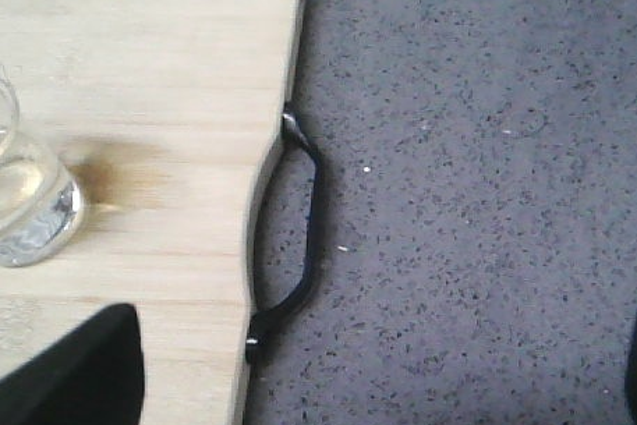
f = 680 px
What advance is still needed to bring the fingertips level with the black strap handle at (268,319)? That'd be 11.9 cm.
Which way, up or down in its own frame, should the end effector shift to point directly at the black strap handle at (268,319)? It's down.
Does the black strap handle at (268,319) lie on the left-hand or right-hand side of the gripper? Left, no doubt.
